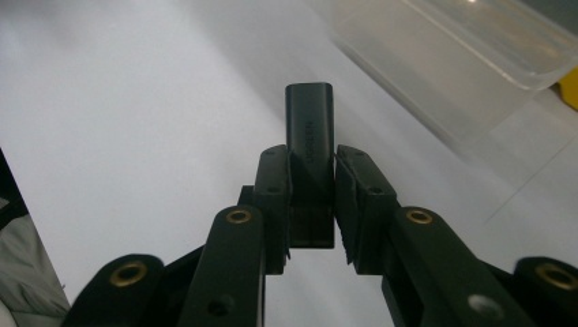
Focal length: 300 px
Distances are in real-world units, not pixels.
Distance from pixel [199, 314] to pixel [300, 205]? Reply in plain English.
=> The distance is about 56 mm.
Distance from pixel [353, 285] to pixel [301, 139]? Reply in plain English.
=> The distance is about 96 mm.
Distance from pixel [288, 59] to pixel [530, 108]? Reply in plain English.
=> The distance is about 163 mm.
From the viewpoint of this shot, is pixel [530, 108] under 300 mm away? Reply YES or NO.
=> YES
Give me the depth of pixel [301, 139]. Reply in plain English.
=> Somewhere near 107 mm.
